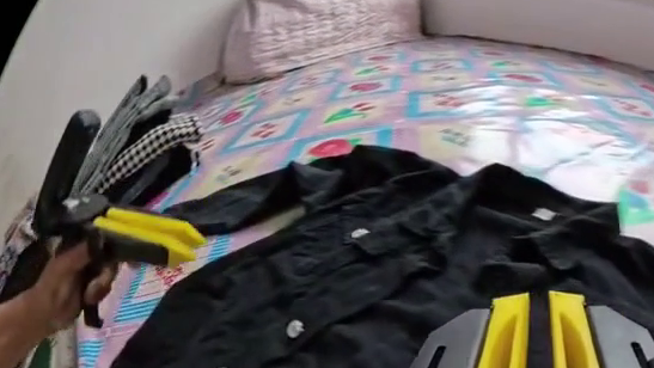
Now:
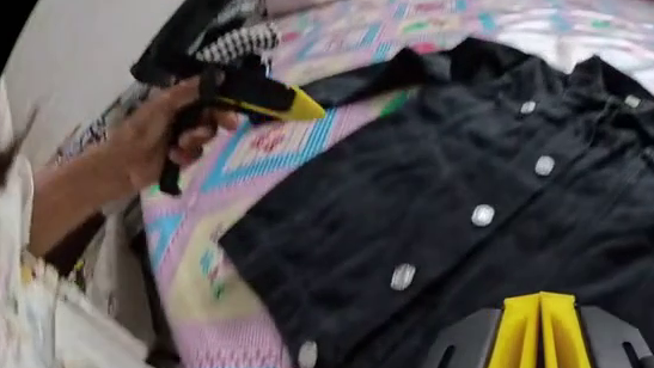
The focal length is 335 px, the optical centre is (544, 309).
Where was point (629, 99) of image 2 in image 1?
[539, 213]
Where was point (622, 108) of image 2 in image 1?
[520, 233]
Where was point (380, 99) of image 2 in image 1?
[272, 224]
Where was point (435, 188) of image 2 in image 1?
out of view
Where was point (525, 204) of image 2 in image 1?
out of view
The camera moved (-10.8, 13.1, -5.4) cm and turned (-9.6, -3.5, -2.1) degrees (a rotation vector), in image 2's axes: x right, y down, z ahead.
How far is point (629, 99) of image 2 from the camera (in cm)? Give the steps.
Same point in image 1: (539, 213)
Lens distortion: too large to triangulate
Depth: about 47.3 cm
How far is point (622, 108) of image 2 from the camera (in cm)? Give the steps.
Same point in image 1: (520, 233)
Lens distortion: too large to triangulate
Depth: about 41.0 cm
